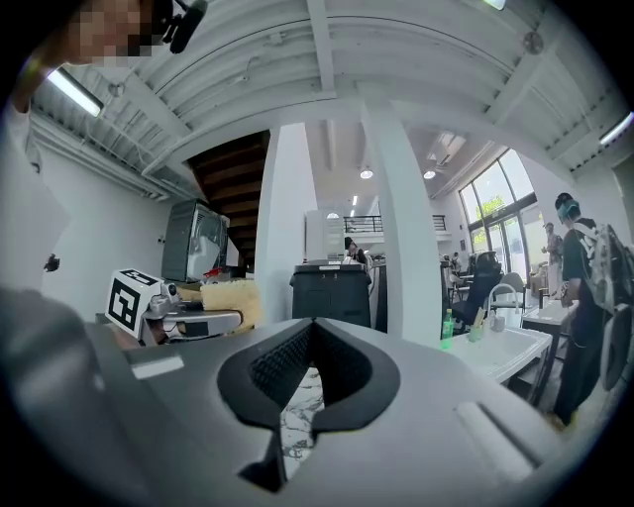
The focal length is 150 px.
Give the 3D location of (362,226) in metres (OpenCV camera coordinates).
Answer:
(1.909, -0.922, 6.014)

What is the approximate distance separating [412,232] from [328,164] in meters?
4.42

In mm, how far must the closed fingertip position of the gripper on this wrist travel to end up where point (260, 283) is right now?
938

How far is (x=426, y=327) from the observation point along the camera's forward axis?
55.6 cm

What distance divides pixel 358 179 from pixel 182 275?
534.5cm

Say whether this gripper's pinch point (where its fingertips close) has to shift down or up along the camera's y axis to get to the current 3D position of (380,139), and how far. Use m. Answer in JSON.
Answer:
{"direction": "up", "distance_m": 0.727}

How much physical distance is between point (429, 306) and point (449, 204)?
671.1 cm

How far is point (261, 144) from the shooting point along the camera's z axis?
1.46m

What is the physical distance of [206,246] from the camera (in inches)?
54.75

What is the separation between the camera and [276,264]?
1127 millimetres

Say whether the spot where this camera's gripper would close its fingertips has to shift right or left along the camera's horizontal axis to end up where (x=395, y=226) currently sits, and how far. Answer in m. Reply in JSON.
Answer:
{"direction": "right", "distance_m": 0.393}

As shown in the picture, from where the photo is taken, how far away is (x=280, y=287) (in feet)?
3.82

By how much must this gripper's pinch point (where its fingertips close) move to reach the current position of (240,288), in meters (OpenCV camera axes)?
(-0.104, 0.006, 0.095)

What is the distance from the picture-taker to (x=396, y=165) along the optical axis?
0.71 meters

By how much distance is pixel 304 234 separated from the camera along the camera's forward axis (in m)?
2.11

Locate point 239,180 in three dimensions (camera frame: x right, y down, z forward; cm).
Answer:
(-108.2, -95.6, 187.0)

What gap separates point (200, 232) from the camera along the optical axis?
1326 millimetres

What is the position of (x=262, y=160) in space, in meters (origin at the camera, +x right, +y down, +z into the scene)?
(-0.689, -1.119, 1.691)

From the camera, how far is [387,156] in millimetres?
729

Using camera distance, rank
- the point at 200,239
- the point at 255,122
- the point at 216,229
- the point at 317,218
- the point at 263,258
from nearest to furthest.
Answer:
the point at 263,258 < the point at 255,122 < the point at 200,239 < the point at 216,229 < the point at 317,218

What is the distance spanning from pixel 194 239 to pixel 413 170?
1871 millimetres

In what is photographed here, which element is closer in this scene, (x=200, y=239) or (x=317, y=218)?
(x=200, y=239)

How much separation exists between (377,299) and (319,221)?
134.6cm

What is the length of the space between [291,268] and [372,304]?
861 mm

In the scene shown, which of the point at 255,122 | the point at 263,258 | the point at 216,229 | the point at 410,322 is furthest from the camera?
the point at 216,229

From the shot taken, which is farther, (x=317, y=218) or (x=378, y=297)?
(x=317, y=218)
